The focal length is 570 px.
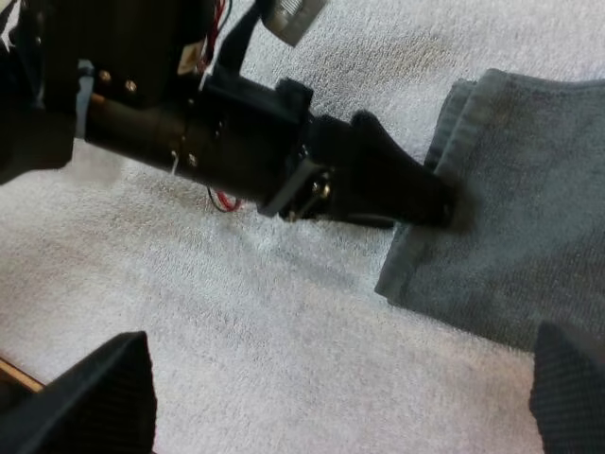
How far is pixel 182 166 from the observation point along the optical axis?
266 millimetres

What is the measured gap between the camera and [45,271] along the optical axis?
51.0cm

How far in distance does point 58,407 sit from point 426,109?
0.344 metres

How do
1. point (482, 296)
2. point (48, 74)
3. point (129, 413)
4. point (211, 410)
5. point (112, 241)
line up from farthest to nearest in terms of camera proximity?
point (112, 241) > point (211, 410) > point (482, 296) > point (48, 74) > point (129, 413)

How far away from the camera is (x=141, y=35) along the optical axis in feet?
0.701

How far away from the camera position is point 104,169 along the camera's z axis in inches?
20.18

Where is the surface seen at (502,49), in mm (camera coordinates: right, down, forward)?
(124, -119, 372)

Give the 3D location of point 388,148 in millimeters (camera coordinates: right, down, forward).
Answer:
(39, -43, 283)

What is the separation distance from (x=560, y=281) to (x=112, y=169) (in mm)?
372

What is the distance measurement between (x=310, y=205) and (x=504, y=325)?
0.429 ft

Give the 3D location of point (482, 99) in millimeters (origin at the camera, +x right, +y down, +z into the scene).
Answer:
(109, -86, 365)

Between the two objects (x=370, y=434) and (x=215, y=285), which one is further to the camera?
(x=215, y=285)

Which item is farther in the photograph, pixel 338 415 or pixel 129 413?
pixel 338 415

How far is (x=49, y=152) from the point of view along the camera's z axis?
0.784 feet

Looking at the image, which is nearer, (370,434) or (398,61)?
(370,434)

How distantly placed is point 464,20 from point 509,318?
0.665ft

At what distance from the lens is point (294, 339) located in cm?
38.2

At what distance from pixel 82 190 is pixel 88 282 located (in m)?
0.088

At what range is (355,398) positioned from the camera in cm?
35.2

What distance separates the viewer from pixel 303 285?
0.389 meters

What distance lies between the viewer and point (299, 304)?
1.271 feet

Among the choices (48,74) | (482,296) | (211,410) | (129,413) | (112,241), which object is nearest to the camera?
(129,413)

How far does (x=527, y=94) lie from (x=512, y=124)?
0.067 ft
